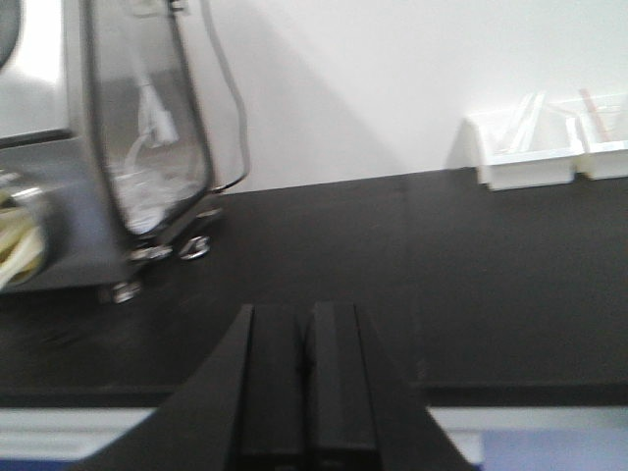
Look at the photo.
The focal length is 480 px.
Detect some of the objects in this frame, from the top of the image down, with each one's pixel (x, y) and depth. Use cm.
white plastic basket: [555, 142], 88.6 cm
metallic machine: [105, 162], 65.3 cm

